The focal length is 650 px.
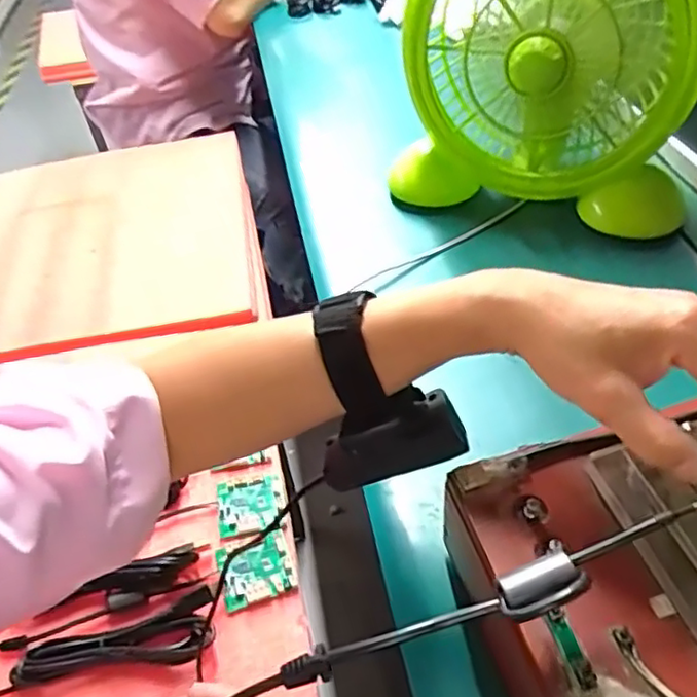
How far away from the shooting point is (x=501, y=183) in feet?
1.958

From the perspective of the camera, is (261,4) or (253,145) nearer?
(261,4)

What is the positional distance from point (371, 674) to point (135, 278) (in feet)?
2.541

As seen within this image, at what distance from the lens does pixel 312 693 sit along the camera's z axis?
47.9 cm

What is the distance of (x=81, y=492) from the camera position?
0.271 metres

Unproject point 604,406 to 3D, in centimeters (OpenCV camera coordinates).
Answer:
(9.9, 2.2, 25.1)

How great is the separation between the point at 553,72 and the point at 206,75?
869 mm

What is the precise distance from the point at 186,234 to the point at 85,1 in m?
0.465

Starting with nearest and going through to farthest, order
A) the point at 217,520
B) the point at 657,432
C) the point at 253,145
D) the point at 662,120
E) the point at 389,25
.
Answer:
the point at 657,432
the point at 662,120
the point at 217,520
the point at 389,25
the point at 253,145

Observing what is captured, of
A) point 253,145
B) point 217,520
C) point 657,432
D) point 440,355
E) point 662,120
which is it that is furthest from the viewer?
point 253,145

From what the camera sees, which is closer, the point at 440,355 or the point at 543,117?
the point at 440,355

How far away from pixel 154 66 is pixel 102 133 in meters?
0.188

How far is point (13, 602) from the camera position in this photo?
0.270 metres

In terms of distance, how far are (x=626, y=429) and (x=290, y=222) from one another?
3.281ft

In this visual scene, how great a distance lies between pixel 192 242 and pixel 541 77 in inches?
27.37

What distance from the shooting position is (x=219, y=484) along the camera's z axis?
611 millimetres

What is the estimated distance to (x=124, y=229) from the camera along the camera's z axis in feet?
3.424

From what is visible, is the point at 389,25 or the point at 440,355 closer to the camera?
the point at 440,355

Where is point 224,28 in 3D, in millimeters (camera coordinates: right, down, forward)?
(-201, -520, 1054)

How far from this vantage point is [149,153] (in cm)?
106.5

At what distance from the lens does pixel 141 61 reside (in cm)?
112.2

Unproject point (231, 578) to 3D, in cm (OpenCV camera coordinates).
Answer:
(-9.7, 19.0, 53.7)

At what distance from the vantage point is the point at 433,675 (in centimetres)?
32.0
